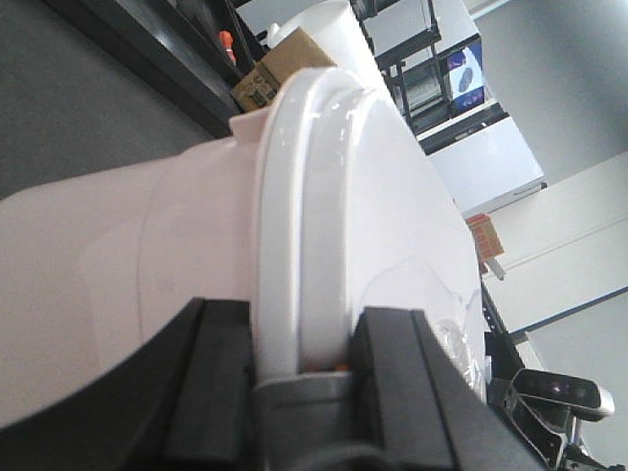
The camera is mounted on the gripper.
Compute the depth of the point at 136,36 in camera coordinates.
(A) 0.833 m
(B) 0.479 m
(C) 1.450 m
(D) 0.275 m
A
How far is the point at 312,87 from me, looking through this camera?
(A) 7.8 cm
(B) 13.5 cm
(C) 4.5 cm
B
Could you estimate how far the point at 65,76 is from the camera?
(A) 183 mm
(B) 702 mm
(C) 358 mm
B
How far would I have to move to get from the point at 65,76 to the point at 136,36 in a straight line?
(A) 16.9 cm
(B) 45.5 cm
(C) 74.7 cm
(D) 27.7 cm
A
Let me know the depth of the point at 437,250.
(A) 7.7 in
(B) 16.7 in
A
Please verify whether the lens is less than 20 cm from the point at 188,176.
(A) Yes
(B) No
A
